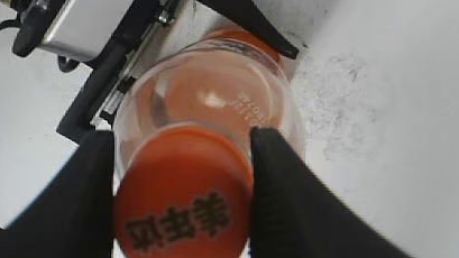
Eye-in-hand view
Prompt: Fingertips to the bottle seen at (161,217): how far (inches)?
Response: The bottle seen at (161,217) is 0.6 in away.

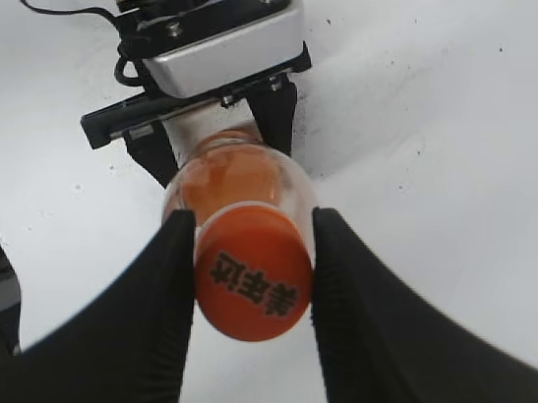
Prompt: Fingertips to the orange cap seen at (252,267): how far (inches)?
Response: The orange cap seen at (252,267) is 0.5 in away.

